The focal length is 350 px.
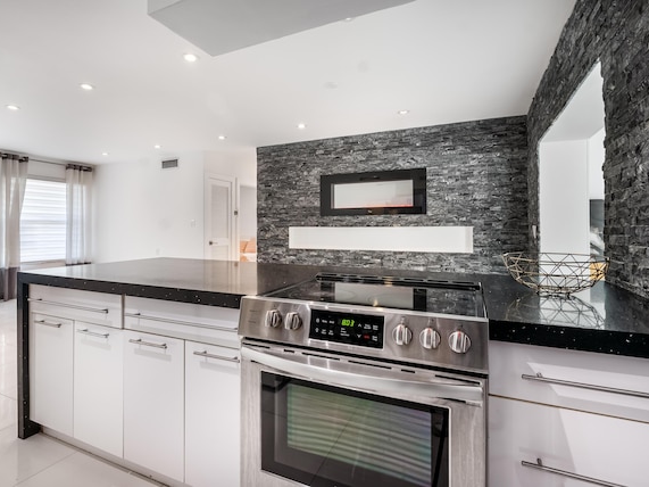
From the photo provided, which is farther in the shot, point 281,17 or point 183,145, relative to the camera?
point 183,145

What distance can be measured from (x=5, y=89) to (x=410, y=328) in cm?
427

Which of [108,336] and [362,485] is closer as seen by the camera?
[362,485]

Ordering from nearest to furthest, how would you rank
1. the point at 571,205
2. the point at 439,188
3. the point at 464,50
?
the point at 464,50 < the point at 571,205 < the point at 439,188

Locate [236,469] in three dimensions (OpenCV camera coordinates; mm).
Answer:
(-327, 841, 1286)

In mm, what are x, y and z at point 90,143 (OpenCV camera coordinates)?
(-3567, -1514, 5215)

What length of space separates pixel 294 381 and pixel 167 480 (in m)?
0.98

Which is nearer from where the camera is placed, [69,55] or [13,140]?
[69,55]

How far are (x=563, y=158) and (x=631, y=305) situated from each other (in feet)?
8.21

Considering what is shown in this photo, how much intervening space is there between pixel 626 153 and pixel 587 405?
1.00m

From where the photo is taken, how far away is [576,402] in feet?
2.87

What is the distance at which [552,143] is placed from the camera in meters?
3.10

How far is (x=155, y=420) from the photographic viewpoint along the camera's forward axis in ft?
4.83

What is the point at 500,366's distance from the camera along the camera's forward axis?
94 centimetres

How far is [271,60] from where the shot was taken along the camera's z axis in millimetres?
2679

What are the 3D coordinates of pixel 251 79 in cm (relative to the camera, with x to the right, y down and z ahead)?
(-64, -143, 301)

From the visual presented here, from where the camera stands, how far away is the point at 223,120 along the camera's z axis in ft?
13.5

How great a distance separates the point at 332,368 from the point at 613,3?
190cm

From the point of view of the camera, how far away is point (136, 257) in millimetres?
6555

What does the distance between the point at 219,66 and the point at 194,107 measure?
3.55ft

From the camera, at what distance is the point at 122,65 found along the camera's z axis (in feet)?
8.94

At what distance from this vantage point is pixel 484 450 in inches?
34.8

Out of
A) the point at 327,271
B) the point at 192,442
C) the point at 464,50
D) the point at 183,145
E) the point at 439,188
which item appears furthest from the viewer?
the point at 183,145
